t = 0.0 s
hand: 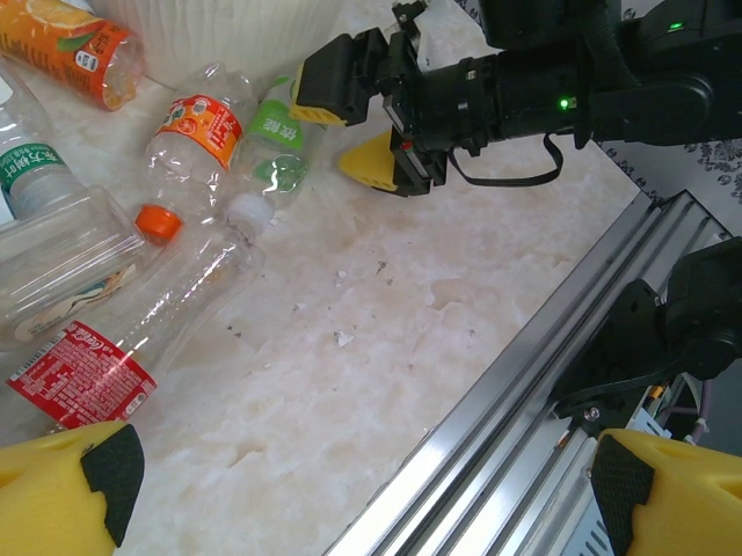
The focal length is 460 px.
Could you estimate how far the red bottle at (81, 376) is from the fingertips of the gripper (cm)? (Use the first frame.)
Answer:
About 20.9 cm
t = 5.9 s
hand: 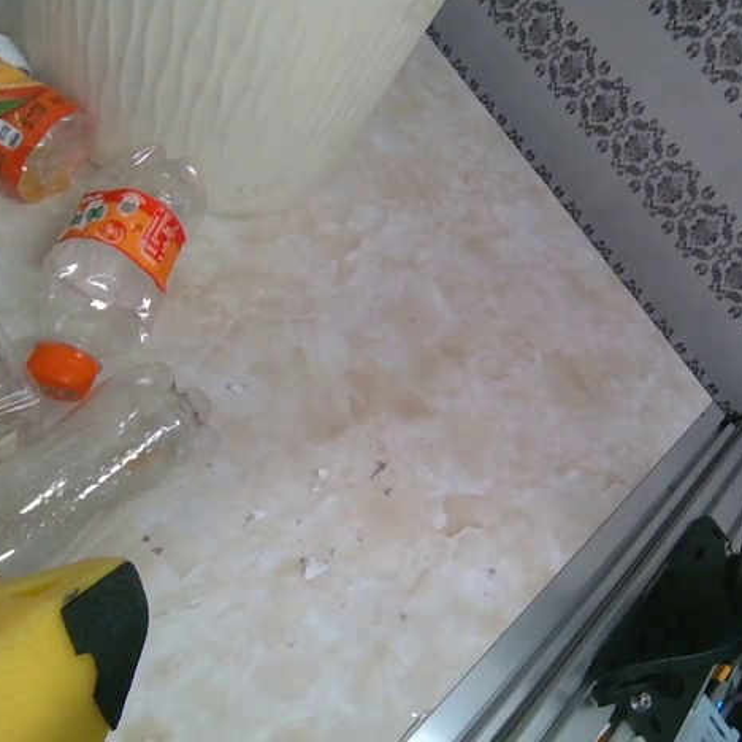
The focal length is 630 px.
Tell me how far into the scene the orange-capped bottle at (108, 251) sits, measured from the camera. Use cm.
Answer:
About 31.7 cm
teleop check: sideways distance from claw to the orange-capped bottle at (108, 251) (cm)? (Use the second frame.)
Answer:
17.6 cm left
